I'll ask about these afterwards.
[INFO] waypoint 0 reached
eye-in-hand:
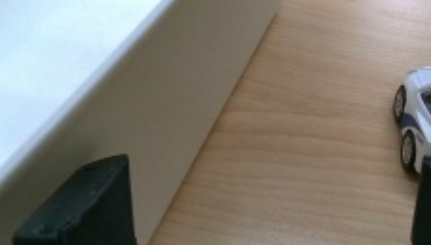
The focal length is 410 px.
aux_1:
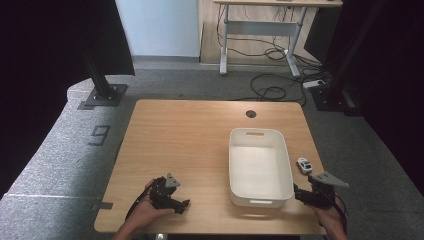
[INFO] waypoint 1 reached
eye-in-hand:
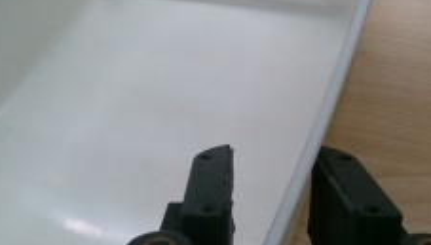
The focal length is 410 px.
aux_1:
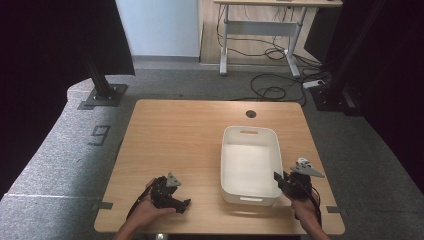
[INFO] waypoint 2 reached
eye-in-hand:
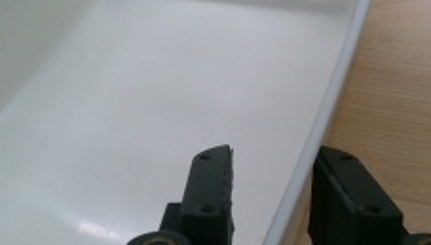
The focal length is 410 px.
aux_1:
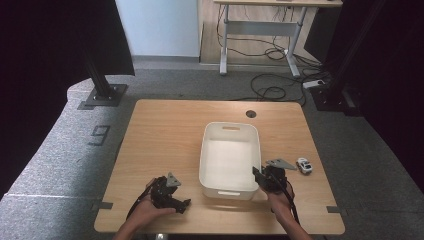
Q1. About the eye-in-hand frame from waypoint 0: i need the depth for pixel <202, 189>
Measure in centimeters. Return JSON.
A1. {"estimate_cm": 17.4}

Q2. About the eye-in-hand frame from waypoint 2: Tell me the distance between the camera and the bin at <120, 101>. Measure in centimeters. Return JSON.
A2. {"estimate_cm": 23.9}

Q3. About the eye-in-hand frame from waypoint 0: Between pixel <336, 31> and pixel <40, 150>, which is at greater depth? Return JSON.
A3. {"estimate": "pixel <336, 31>"}

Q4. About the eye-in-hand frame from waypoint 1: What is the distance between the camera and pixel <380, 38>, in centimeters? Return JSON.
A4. {"estimate_cm": 23.6}

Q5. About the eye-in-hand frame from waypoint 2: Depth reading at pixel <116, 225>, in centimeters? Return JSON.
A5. {"estimate_cm": 18.7}

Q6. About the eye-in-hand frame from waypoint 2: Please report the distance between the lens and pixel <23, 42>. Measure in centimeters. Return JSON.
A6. {"estimate_cm": 25.2}

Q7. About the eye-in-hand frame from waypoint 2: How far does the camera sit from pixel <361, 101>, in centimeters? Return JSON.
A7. {"estimate_cm": 20.8}

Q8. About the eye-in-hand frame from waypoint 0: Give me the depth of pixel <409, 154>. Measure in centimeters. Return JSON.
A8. {"estimate_cm": 16.8}

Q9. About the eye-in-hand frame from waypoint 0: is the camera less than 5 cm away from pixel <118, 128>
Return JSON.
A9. {"estimate": false}

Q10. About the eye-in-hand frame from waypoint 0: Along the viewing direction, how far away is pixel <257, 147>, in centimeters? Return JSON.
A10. {"estimate_cm": 18.7}

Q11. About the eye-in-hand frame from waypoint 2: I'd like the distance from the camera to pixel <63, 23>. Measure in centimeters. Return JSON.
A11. {"estimate_cm": 27.5}

